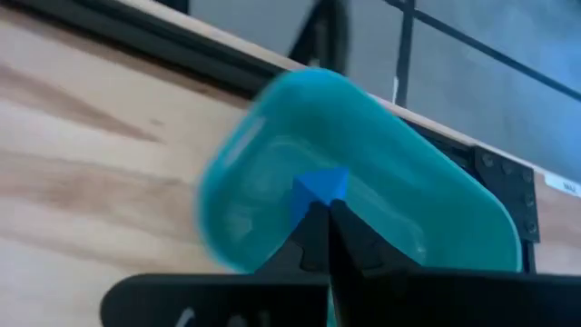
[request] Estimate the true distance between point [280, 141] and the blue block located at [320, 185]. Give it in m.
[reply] 0.064
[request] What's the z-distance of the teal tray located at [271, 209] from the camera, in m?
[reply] 0.171
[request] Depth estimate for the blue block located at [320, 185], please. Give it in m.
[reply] 0.125
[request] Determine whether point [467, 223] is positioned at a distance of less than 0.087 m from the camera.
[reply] no
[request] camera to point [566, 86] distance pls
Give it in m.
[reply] 1.888
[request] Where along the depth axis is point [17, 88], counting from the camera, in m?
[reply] 0.154
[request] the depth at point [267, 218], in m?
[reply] 0.168
